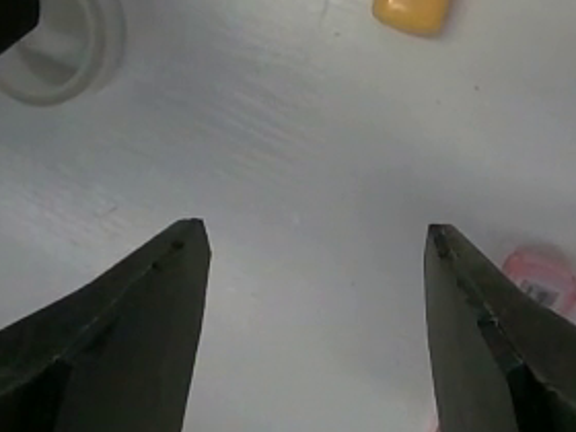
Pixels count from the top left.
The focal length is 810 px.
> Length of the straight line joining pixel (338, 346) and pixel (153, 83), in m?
0.12
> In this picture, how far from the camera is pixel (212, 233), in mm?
300
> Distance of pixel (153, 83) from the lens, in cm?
29
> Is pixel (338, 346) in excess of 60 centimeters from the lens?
No
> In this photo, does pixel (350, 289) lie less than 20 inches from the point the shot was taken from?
Yes
